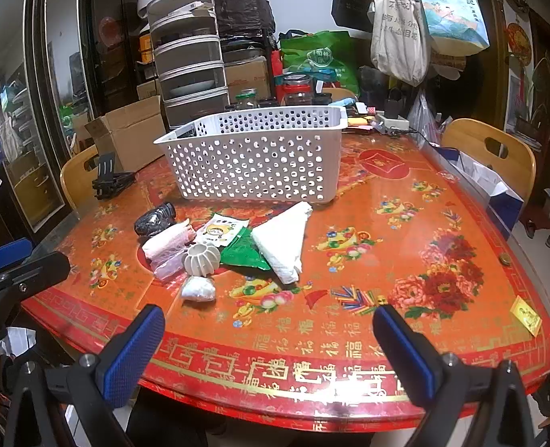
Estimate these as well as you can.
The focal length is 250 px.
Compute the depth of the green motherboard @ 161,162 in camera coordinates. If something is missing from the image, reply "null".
null

